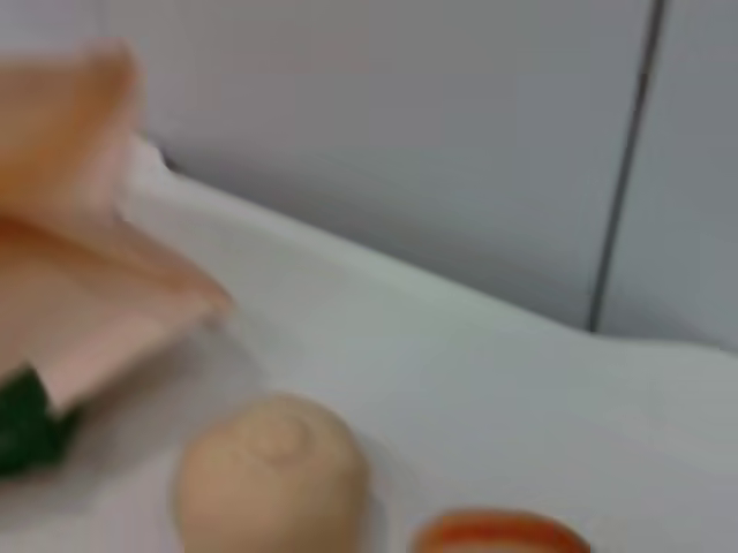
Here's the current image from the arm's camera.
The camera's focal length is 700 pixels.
what is distance of the spot at pixel (138, 381) to the camera
Reply in plain English.
0.358 m.
Tell me the distance from the viewpoint to the spot at pixel (145, 368). Reply in plain English.
It's roughly 0.366 m from the lens.
Looking at this photo, what's the depth of the spot at pixel (135, 388)? Reply in plain English.
The depth is 0.355 m.
Tell me the distance between the spot at pixel (135, 388) and the spot at pixel (138, 381). Reply in plain English.
The distance is about 0.005 m.
